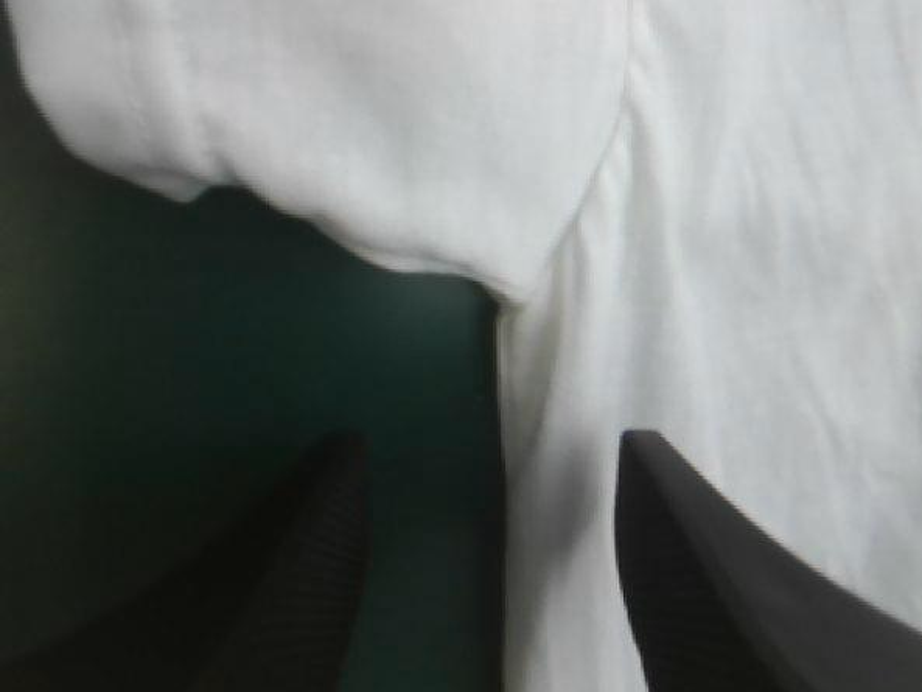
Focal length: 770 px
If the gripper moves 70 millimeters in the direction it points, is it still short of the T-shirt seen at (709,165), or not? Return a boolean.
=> false
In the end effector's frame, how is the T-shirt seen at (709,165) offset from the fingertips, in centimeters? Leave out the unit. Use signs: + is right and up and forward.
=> [+3.9, +4.2, +4.1]
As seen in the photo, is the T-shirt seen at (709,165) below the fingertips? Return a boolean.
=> false
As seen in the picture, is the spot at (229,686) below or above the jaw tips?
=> below
